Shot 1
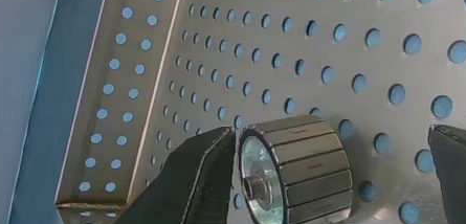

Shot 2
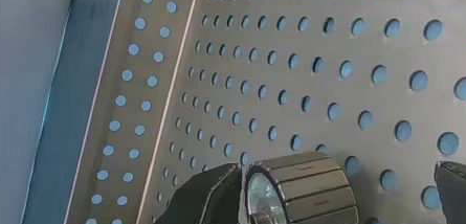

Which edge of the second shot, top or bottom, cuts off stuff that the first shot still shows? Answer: bottom
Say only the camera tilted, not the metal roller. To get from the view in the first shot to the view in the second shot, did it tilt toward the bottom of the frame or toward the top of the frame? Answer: toward the top of the frame
